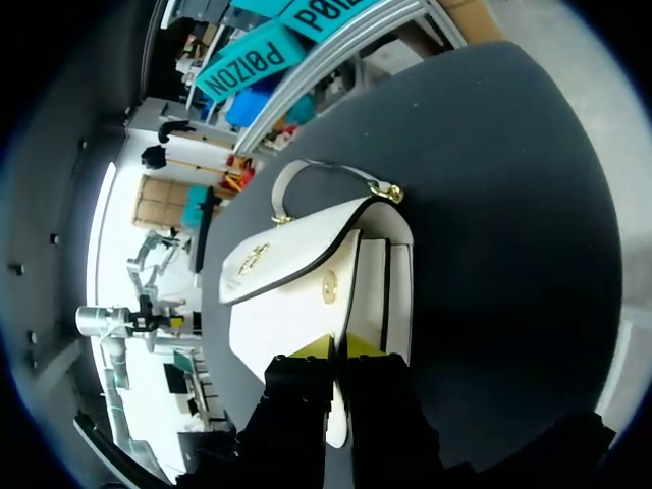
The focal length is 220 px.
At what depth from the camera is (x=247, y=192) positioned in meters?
0.462

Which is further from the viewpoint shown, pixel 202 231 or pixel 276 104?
pixel 202 231

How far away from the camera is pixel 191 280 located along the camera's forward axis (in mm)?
2411

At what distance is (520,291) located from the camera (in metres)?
0.082

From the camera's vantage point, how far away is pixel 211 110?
2.423 metres

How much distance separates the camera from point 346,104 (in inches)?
8.61

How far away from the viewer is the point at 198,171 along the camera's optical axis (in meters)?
2.759

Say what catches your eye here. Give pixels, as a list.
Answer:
- handbag (296, 307)

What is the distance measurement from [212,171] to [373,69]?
3.077 meters

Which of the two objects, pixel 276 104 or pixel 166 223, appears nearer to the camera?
pixel 276 104

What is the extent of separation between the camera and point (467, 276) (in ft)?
0.351

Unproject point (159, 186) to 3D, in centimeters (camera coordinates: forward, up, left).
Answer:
(241.8, 105.0, 281.3)

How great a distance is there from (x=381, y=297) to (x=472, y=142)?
0.390 feet

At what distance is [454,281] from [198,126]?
393.5 centimetres

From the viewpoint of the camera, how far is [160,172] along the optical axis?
7.874 feet

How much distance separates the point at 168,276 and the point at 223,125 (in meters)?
2.537

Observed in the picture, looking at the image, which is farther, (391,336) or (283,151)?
(283,151)

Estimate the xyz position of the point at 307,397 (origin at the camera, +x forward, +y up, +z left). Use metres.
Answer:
(0.064, -0.051, 0.011)
